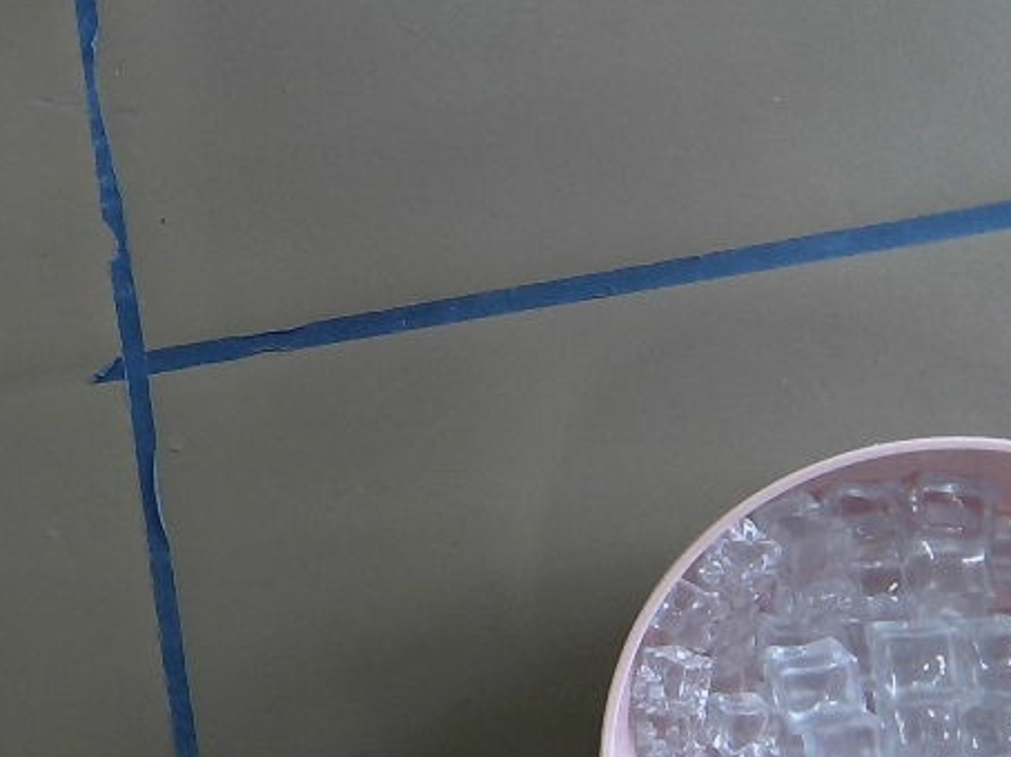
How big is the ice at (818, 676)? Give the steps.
Actual span ~ 2.8 cm
Edge pixels: (772, 690), (856, 666)
Span in pixels = sqrt((856 - 772)**2 + (690 - 666)**2) = 87 px
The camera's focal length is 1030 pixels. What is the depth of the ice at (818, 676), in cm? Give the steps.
Depth = focal length * actual span / span in pixels = 1030 * 2.8 / 87 = 33.1 cm
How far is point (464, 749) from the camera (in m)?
0.407
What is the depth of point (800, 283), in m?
0.392
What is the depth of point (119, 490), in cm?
43.3
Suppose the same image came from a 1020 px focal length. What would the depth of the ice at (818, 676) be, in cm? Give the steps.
Depth = focal length * actual span / span in pixels = 1020 * 2.8 / 87 = 32.8 cm
